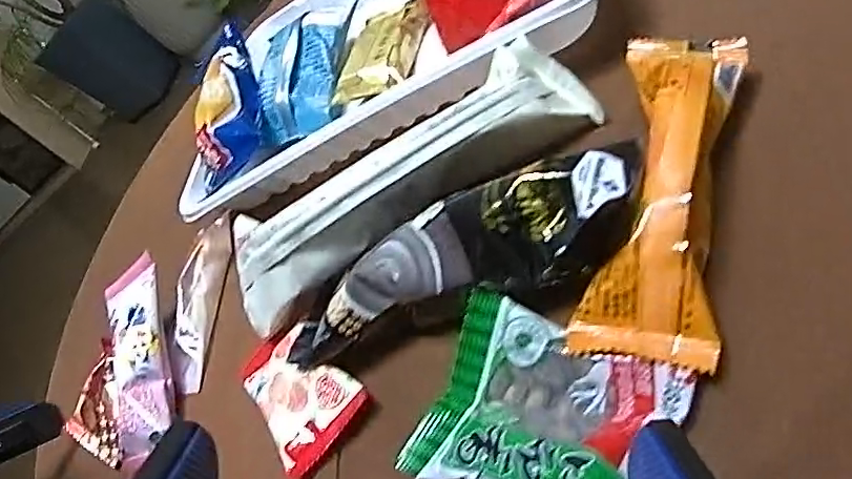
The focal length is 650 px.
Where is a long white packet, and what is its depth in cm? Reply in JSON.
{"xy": [409, 182], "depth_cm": 24.9}
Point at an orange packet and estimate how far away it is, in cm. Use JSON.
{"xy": [666, 213], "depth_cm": 17.7}
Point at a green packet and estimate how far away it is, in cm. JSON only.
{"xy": [530, 423], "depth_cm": 18.9}
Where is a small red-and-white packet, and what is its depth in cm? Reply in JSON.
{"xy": [304, 397], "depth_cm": 25.2}
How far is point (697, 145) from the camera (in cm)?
18.4
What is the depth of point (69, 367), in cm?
44.3
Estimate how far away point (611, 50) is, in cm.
26.7
